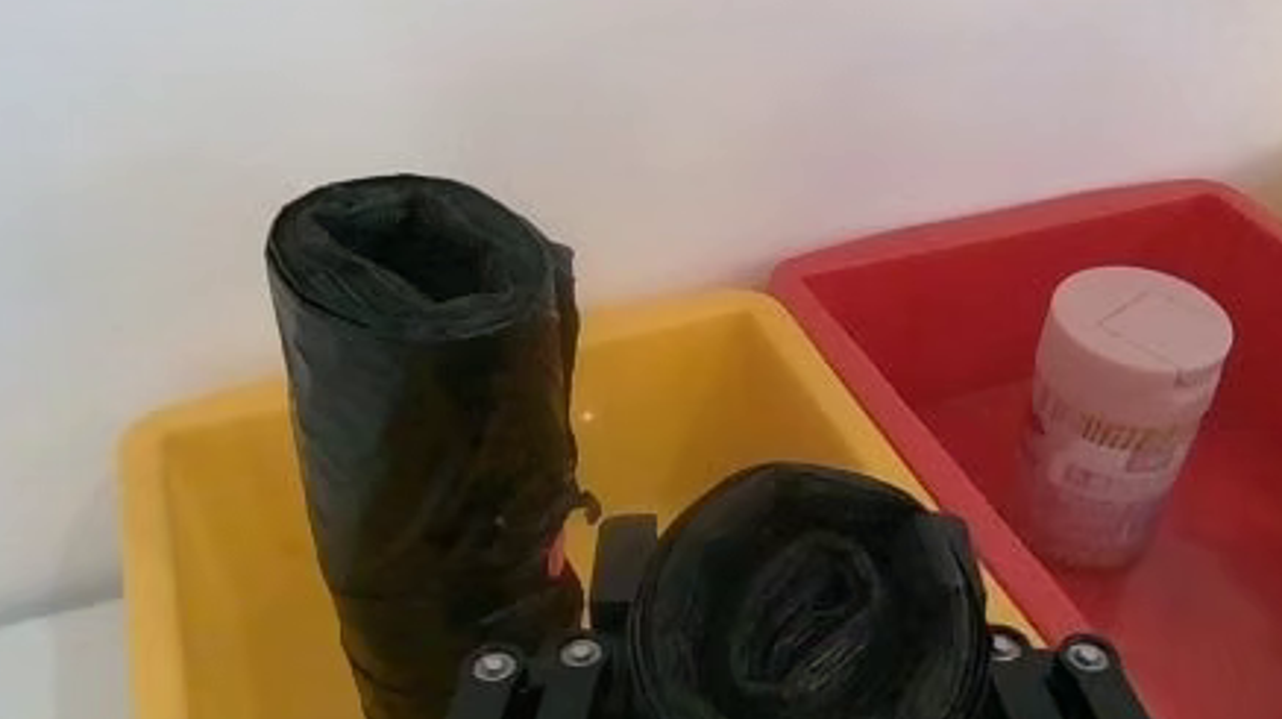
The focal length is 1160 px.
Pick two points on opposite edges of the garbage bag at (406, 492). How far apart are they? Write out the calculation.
Real size ≈ 4.8 cm
Edge pixels: (309, 508), (575, 465)
Size in pixels = sqrt((575 - 309)^2 + (508 - 465)^2) = 269 px
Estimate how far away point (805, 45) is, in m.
0.327
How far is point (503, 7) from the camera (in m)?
0.286
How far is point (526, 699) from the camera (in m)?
0.148
